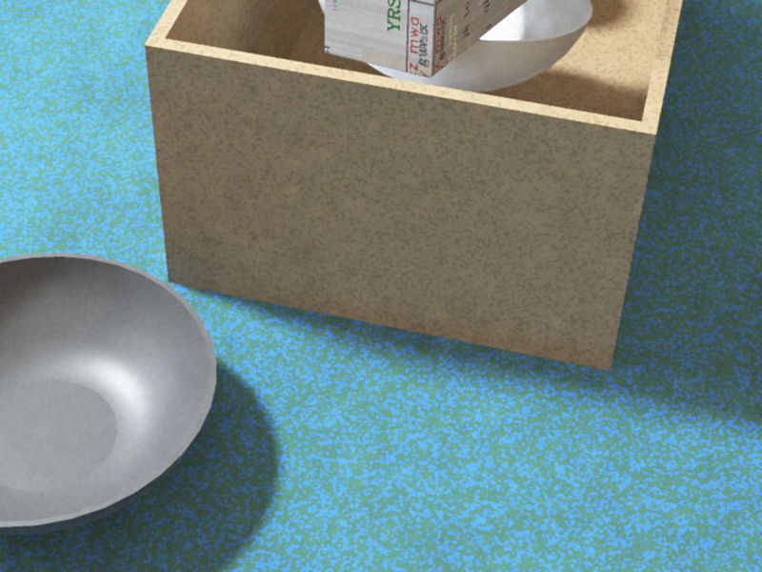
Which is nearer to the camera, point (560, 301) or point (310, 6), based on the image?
point (560, 301)

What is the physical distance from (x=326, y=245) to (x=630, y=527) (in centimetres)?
22.3

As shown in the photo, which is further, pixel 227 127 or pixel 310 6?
pixel 310 6

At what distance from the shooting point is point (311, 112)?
2.608ft

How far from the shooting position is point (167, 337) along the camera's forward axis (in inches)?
33.21

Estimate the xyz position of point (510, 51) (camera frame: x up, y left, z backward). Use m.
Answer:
(0.132, -0.072, -0.876)

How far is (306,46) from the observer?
107.2 cm

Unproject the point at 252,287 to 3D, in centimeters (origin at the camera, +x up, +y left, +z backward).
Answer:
(-0.1, 7.4, -89.7)

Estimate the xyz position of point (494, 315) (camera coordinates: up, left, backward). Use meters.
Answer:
(-0.016, -0.063, -0.864)

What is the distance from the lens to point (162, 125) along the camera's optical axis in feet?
2.711

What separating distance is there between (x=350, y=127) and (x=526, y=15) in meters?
0.243

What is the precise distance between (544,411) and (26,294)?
0.957 feet

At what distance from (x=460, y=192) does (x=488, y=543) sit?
0.591 ft

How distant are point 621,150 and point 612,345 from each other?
13.7cm

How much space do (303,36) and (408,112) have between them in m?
0.319

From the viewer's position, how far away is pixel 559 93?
1042mm

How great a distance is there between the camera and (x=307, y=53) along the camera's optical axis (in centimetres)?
106.6

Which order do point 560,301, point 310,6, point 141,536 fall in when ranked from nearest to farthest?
point 141,536 → point 560,301 → point 310,6

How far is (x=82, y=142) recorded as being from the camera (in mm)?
998

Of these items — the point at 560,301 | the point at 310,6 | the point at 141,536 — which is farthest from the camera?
the point at 310,6

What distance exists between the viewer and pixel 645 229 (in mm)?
954

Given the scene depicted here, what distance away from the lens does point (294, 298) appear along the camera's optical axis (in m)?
0.895
